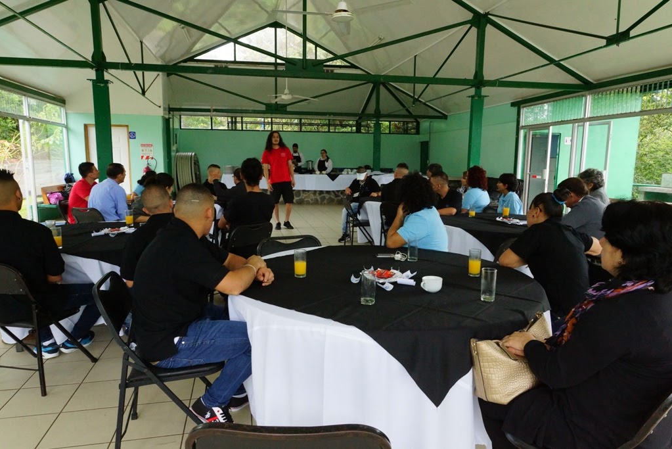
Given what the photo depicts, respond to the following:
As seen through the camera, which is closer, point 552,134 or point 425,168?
point 552,134

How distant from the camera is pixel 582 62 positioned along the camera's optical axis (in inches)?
318

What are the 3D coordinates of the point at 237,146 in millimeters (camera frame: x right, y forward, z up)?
(-3564, 15700, 2803)

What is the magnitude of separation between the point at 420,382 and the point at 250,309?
30.1 inches

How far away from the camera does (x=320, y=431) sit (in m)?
0.88

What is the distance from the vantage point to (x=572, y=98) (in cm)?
943

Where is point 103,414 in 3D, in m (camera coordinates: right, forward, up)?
(-1.30, 2.42, -1.06)

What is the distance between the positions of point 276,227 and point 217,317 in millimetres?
5833

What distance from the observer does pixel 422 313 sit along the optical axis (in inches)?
70.7

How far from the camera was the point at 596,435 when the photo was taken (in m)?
1.38

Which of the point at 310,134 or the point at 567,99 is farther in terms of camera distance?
the point at 310,134

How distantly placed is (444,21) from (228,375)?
8214 millimetres

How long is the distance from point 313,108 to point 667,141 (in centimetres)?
1075

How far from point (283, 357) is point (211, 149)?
14857 millimetres

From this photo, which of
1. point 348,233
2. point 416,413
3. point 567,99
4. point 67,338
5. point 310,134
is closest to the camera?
point 416,413

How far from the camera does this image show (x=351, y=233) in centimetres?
709

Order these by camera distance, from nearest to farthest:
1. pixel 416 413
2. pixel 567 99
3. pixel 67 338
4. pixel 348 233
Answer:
pixel 416 413 → pixel 67 338 → pixel 348 233 → pixel 567 99

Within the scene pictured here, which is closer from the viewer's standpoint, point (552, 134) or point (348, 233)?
point (348, 233)

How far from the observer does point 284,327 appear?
176 cm

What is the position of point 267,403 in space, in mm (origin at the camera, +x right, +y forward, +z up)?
(-286, 1818, -751)

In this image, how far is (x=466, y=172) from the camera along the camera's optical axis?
20.4 feet

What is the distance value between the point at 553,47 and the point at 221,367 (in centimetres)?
828

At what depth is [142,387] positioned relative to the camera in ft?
8.95
